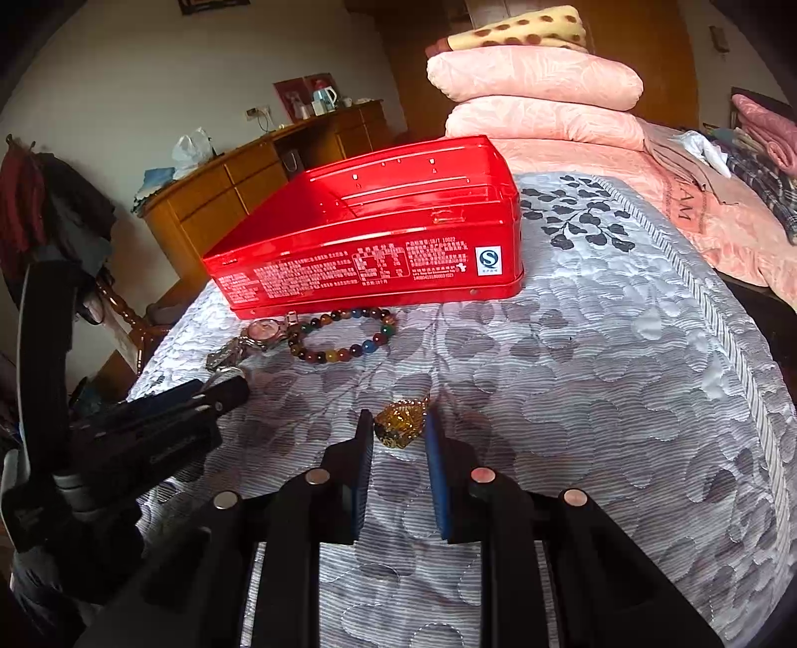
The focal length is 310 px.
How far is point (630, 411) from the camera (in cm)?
11.3
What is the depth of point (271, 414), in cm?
16.9
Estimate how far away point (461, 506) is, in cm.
6.5
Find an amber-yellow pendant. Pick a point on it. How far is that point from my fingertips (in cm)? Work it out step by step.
Where the fingertips would meet: at (401, 424), depth ≈ 12.9 cm
Amber-yellow pendant: at (401, 424), depth ≈ 12.2 cm
Forward = object depth − fingertip depth = 12.2 − 12.9 = -0.7 cm
Right of the fingertips ≈ 0.0 cm
Down from the fingertips ≈ -0.2 cm
Total distance = √(forward² + right² + down²) = √((-0.7)² + 0.0² + (-0.2)²) = 0.7 cm
